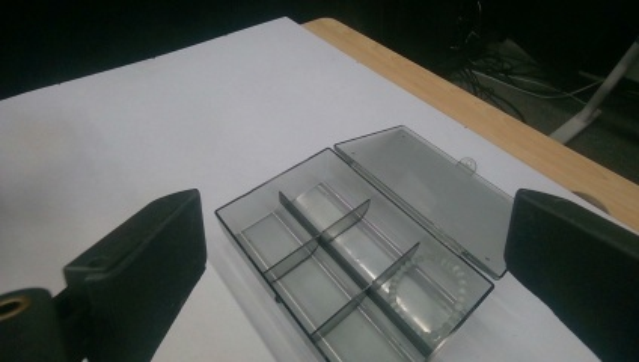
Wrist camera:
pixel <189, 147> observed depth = 38.0 centimeters
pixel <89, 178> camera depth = 34.4 centimeters
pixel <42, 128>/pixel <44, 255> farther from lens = pixel <42, 128>
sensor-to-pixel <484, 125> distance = 44.7 centimeters
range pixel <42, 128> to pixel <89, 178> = 12.1 centimeters
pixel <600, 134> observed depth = 158.3 centimeters
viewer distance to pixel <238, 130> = 40.1 centimeters
